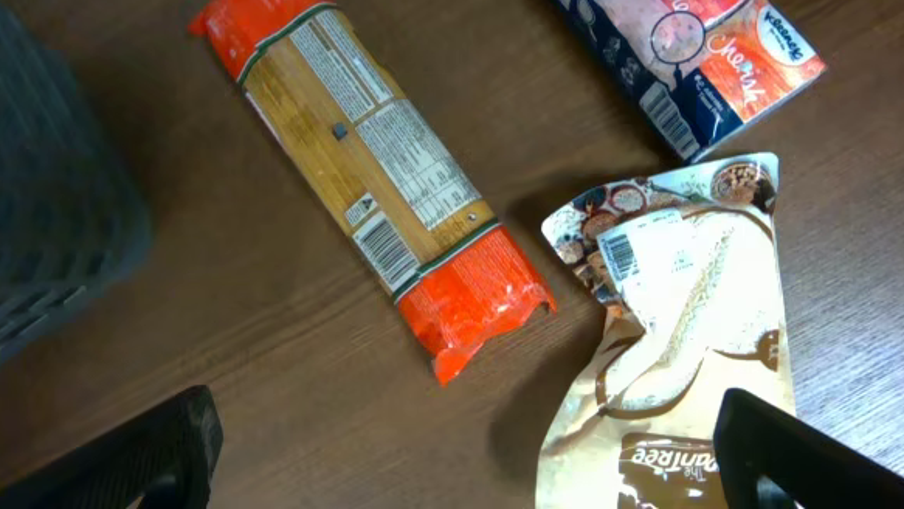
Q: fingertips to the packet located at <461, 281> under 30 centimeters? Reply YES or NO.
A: YES
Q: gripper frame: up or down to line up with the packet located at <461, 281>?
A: down
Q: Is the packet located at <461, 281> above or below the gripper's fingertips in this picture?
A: above
